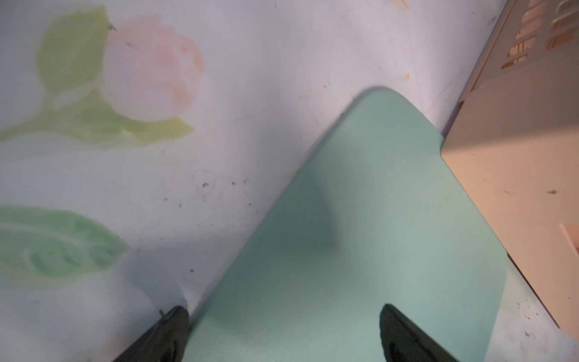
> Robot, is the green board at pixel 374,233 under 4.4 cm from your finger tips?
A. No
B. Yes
A
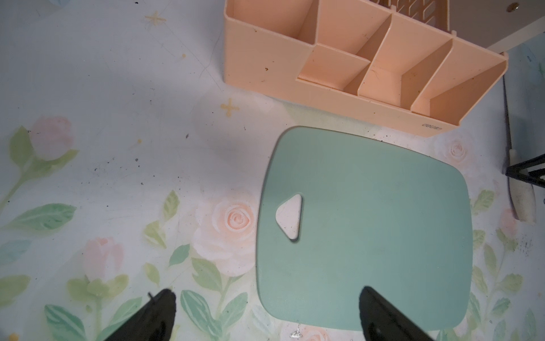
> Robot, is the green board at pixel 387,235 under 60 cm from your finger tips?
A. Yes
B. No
A
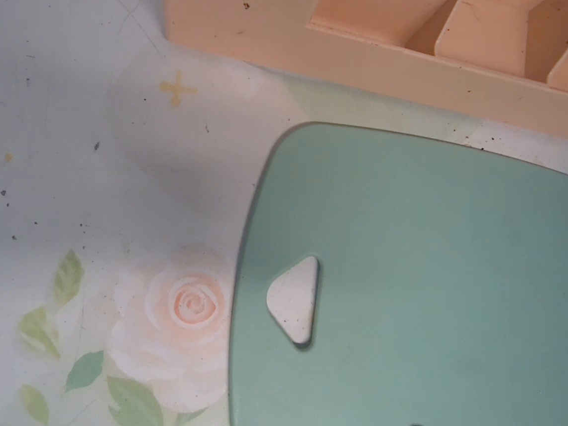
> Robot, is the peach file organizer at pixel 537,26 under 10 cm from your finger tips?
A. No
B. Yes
A
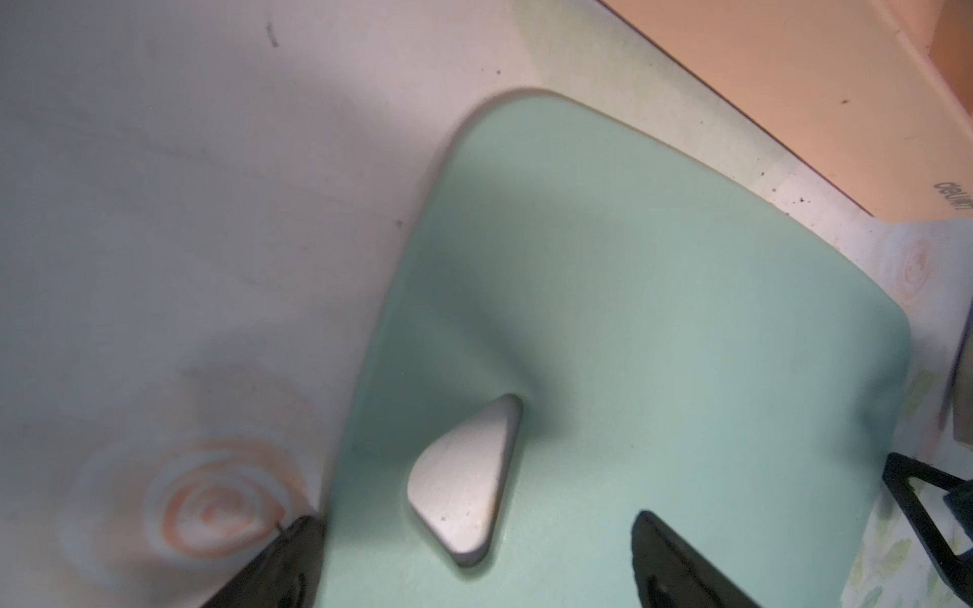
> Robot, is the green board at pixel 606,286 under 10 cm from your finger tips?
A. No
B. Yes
B
